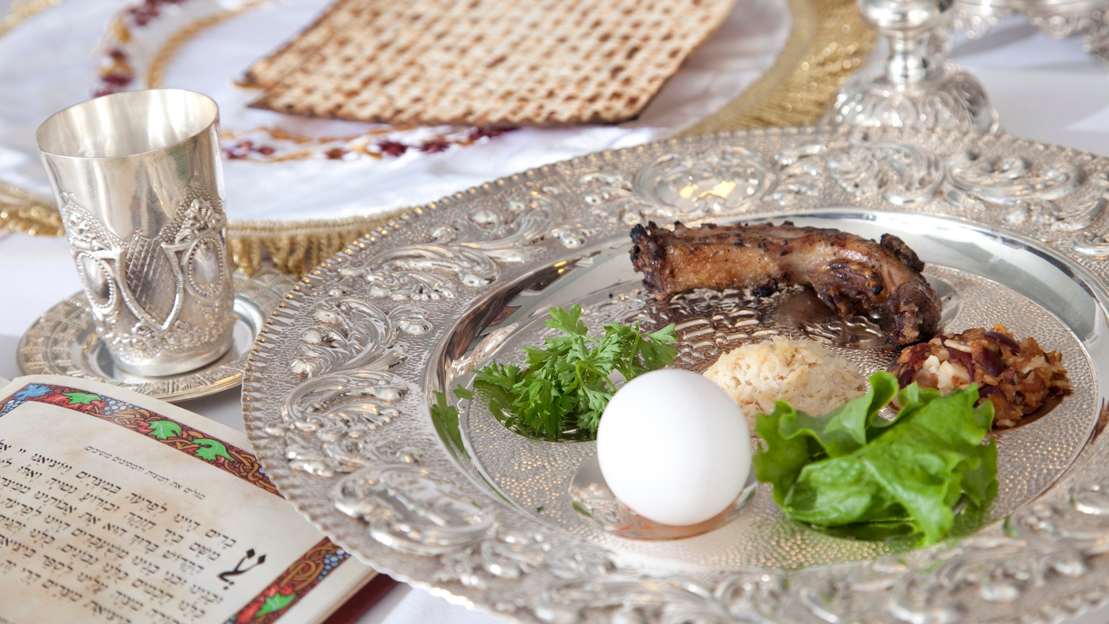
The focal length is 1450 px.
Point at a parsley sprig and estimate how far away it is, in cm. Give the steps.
Pixel: (571, 376)
Edge pixels: (489, 409), (674, 333)
Apparent size = sqrt((674 - 489)^2 + (409 - 333)^2) = 200 px
Physical size ≈ 5.9 cm
Depth = focal length * physical size / apparent size = 1450 * 5.9 / 200 = 42.8 cm
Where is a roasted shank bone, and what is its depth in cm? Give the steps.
Pixel: (793, 263)
Edge pixels: (631, 239), (935, 292)
Apparent size = sqrt((935 - 631)^2 + (292 - 239)^2) = 309 px
Physical size ≈ 10.1 cm
Depth = focal length * physical size / apparent size = 1450 * 10.1 / 309 = 47.4 cm
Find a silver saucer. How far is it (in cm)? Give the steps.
Pixel: (93, 359)
Edge pixels: (16, 361), (291, 288)
Apparent size = sqrt((291 - 16)^2 + (361 - 288)^2) = 285 px
Physical size ≈ 9.6 cm
Depth = focal length * physical size / apparent size = 1450 * 9.6 / 285 = 48.8 cm
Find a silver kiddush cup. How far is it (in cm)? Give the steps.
Pixel: (147, 224)
Edge pixels: (118, 93), (177, 373)
Apparent size = sqrt((177 - 118)^2 + (373 - 93)^2) = 286 px
Physical size ≈ 9.1 cm
Depth = focal length * physical size / apparent size = 1450 * 9.1 / 286 = 46.1 cm
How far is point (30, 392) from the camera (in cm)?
45.1
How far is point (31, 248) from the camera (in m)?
0.571
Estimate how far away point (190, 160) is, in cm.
44.8
